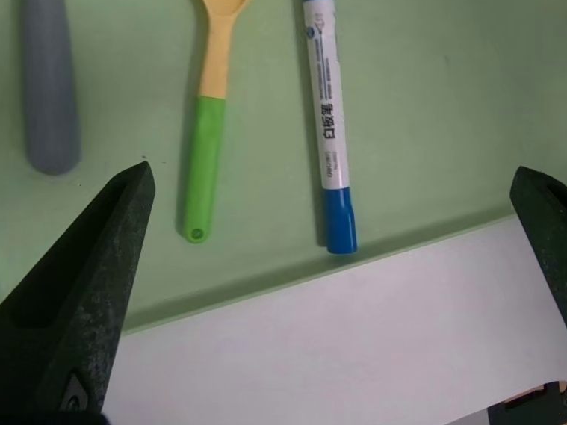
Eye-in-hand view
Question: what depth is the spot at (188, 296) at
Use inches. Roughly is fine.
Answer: around 11 inches

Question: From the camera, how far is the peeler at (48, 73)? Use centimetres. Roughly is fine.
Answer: around 22 centimetres

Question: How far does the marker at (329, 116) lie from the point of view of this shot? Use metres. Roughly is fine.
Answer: around 0.25 metres

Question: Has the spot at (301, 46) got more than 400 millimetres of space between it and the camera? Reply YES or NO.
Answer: NO

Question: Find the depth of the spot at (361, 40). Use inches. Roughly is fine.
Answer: around 11 inches

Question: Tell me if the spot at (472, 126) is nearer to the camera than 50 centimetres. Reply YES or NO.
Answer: YES

